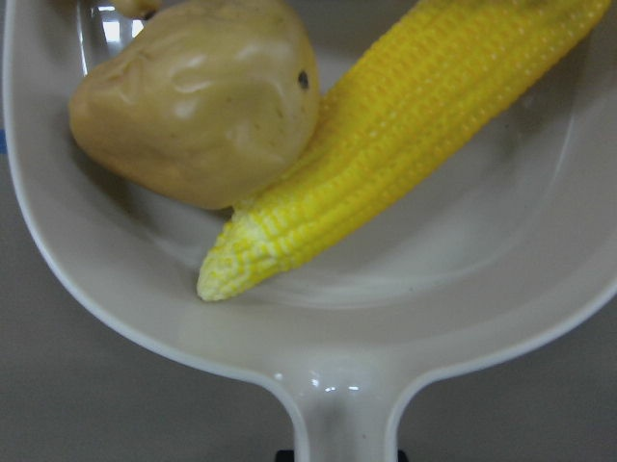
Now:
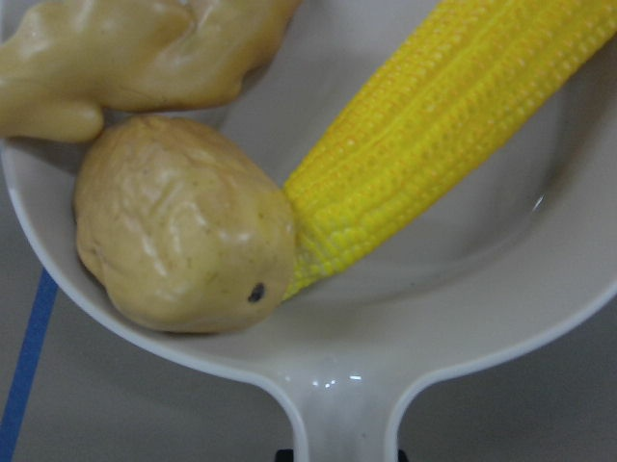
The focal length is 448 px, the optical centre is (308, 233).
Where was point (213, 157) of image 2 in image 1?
moved
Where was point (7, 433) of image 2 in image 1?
out of view
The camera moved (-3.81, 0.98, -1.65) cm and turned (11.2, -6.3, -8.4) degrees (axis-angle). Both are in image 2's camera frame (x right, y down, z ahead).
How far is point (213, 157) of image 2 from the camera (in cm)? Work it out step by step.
Match in image 1: it moved, so can't triangulate
Estimated depth: about 13.0 cm
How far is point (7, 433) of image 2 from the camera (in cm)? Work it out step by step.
Match in image 1: out of view, so can't triangulate
Estimated depth: about 20.9 cm
